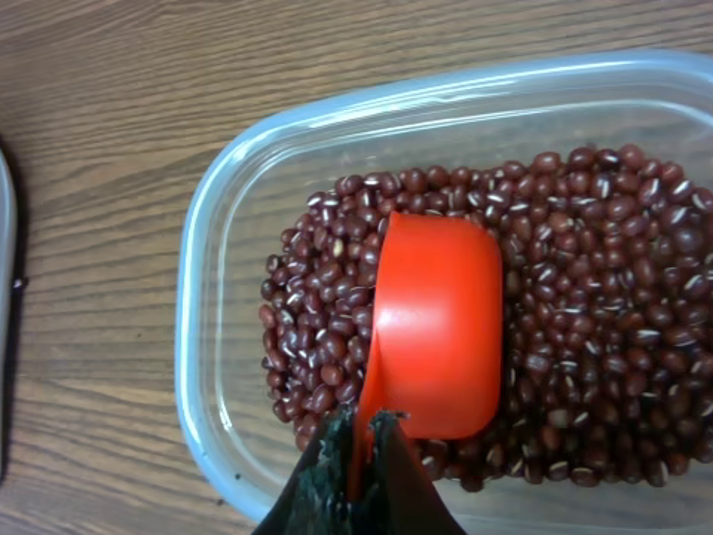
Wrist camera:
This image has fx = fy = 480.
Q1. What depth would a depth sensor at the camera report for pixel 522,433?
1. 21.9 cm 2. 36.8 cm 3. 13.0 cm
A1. 3

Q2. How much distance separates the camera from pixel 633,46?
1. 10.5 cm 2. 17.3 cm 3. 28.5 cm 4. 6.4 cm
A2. 2

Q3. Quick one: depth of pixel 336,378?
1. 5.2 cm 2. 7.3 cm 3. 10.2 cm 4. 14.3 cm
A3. 4

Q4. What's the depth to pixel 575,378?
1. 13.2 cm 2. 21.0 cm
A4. 1

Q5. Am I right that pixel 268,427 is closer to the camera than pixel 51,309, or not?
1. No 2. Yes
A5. 2

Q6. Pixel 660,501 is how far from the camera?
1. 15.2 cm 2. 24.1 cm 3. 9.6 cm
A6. 1

